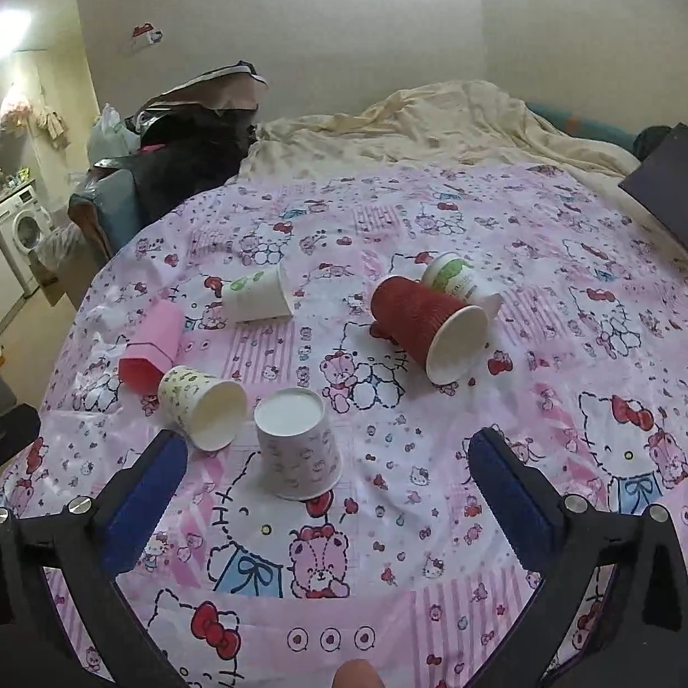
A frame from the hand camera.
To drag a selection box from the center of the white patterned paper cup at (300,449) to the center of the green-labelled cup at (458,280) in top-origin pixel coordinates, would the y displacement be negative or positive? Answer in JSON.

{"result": "negative"}

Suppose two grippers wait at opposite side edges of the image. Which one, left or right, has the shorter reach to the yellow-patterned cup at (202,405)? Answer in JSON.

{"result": "left"}

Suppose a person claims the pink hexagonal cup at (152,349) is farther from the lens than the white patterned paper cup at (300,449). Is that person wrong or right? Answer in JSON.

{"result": "right"}

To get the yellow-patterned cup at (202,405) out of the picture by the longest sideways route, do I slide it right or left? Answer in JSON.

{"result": "right"}

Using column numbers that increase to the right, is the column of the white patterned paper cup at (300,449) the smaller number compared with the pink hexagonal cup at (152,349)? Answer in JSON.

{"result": "no"}

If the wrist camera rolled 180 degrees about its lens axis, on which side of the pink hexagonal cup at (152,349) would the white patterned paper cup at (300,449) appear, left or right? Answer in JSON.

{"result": "left"}

